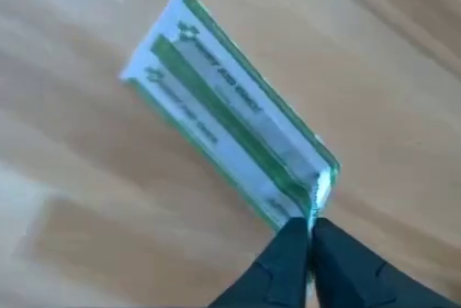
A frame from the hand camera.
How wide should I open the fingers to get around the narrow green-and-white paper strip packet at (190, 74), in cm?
It measures about 3.0cm.
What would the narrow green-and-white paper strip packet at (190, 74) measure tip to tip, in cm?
It's 7.6cm long.
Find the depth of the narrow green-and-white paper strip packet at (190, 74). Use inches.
Its depth is about 4.1in.
